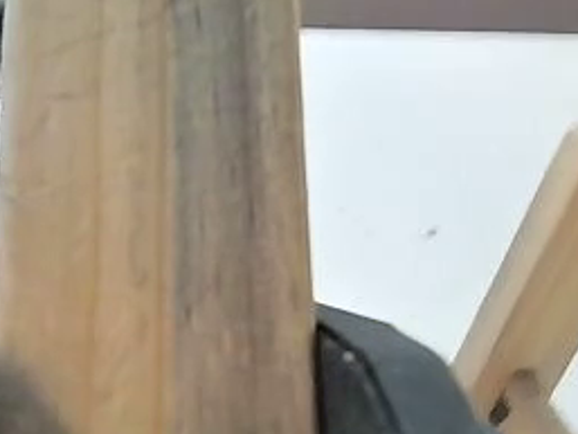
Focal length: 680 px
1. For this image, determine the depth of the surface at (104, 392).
0.075 metres
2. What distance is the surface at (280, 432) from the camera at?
0.076 metres
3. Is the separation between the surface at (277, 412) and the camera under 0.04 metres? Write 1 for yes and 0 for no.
0
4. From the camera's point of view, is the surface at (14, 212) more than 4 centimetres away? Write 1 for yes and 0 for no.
1
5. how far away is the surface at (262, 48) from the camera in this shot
0.096 metres
